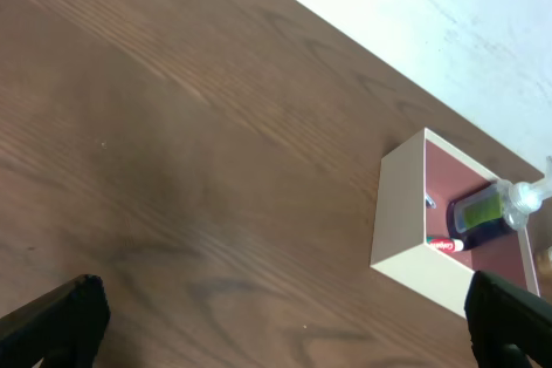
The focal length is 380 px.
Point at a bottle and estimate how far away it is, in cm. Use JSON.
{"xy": [487, 215], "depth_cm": 52.9}
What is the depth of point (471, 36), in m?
0.68
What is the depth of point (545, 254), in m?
0.67
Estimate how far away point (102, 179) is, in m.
0.37
